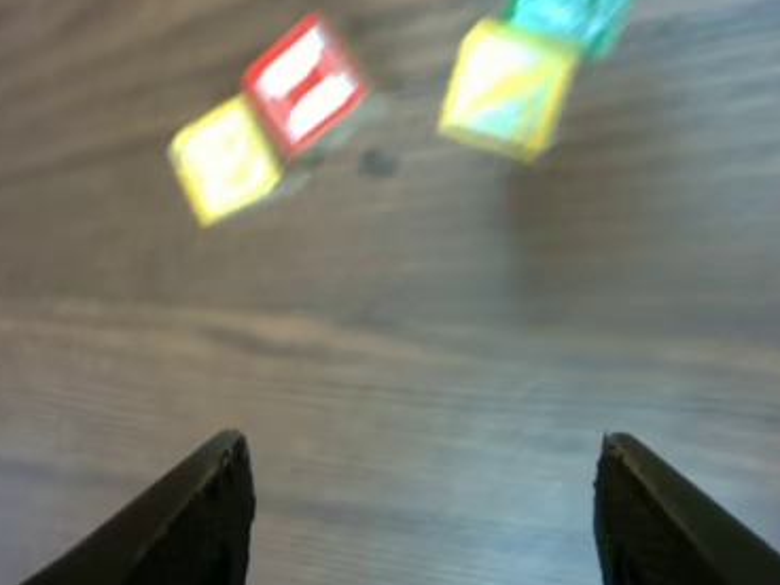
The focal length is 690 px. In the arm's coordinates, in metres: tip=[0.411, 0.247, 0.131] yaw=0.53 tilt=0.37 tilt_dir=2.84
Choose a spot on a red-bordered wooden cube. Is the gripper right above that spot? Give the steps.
Red-bordered wooden cube: pixel (306, 85)
Where the gripper would land: (528, 262)
Offset right in the picture ≈ -0.064 m
Offset up in the picture ≈ 0.056 m
Picture right, in the arm's axes = (cos(yaw), sin(yaw)) = (cos(0.53), sin(0.53)) = (0.863, 0.506)
Picture up, in the arm's axes = (-sin(yaw), cos(yaw)) = (-0.506, 0.863)
Move = offset right × picture right + offset up × picture up = -0.064 × (0.863, 0.506) + 0.056 × (-0.506, 0.863) = (-0.084, 0.016) m
New position = tip + move = (0.411, 0.247) + (-0.084, 0.016) = (0.327, 0.263) m
Length of the move = √((-0.084)² + 0.016²) = 0.086 m
Lined up (within 0.02 m)? 0.086 ≥ 0.02, so no
